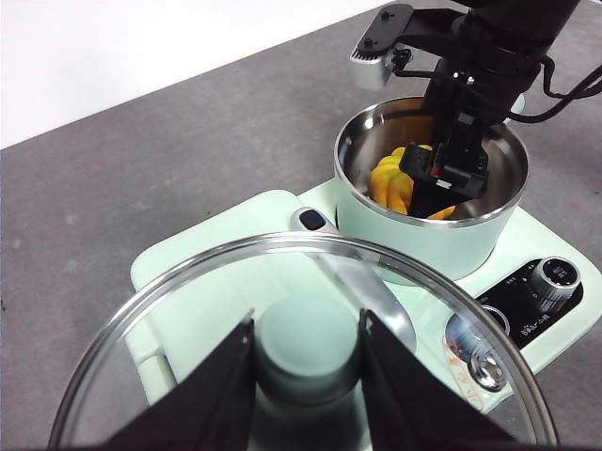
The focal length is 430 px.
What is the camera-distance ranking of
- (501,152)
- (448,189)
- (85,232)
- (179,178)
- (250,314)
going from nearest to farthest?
(250,314) < (448,189) < (501,152) < (85,232) < (179,178)

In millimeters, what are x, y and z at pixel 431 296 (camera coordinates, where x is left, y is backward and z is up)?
(-50, -175, -29)

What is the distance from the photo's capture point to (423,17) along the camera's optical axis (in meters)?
0.314

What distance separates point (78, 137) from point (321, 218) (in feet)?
1.504

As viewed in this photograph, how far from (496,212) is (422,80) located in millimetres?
416

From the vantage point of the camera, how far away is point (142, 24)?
0.608 m

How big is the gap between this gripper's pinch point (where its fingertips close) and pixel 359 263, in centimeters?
6.8

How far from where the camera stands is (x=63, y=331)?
1.398 feet

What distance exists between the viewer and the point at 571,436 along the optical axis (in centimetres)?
34.5

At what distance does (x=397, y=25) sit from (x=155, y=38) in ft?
1.469

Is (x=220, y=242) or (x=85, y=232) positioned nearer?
(x=220, y=242)

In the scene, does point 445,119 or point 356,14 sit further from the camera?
point 356,14

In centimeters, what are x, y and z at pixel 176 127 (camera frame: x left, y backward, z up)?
(19.3, -62.6, 14.4)

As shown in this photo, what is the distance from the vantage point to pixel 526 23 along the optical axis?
0.261m

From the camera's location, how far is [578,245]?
0.461 metres

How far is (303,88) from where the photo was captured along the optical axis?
0.671m

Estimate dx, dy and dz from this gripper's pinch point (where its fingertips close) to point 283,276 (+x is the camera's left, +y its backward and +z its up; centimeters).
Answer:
(1.2, -6.1, 0.8)

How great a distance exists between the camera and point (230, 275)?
0.589 ft

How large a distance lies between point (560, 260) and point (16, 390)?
49.5 centimetres

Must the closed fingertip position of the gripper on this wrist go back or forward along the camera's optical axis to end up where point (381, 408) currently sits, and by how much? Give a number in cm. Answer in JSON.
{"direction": "back", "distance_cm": 3.8}

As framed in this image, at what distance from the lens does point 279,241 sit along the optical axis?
0.609 feet

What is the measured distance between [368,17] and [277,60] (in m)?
0.213

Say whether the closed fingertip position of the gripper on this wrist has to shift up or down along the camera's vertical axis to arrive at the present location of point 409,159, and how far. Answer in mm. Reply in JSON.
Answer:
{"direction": "up", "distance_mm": 84}

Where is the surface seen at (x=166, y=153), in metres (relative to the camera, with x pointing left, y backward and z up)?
(0.195, -0.590, 0.100)

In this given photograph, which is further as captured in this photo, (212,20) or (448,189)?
(212,20)

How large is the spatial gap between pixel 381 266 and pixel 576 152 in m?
0.494

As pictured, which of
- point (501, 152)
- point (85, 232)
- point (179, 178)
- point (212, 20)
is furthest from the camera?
point (212, 20)
